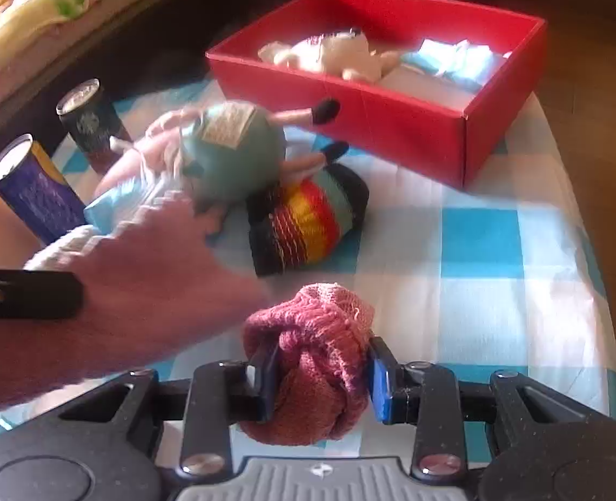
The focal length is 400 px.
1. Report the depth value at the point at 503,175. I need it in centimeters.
About 26.7 cm.
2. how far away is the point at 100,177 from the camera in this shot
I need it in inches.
Maybe 15.4 in.
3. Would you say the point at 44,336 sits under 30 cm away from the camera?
Yes
